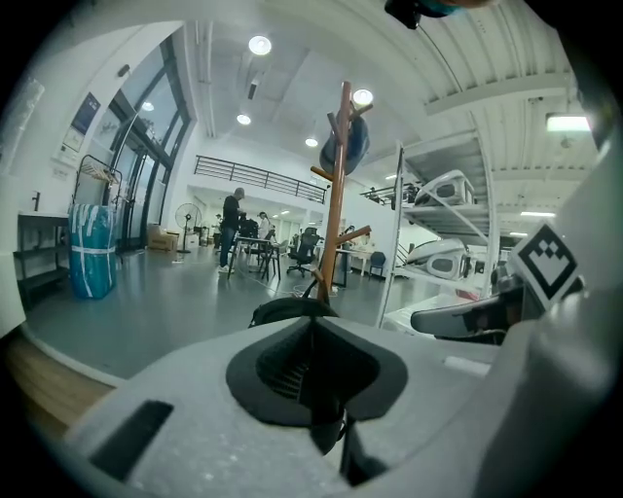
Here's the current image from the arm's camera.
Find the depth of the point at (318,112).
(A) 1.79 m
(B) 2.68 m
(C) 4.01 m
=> (C) 4.01 m
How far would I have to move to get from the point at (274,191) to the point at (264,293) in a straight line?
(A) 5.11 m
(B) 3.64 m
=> (A) 5.11 m
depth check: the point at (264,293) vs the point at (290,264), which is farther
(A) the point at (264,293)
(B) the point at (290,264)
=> (B) the point at (290,264)
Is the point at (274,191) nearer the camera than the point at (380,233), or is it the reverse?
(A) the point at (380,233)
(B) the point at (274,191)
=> (A) the point at (380,233)
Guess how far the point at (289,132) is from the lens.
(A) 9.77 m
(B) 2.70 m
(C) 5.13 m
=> (C) 5.13 m
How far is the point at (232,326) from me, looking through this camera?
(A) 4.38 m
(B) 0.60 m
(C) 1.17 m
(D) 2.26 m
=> (C) 1.17 m
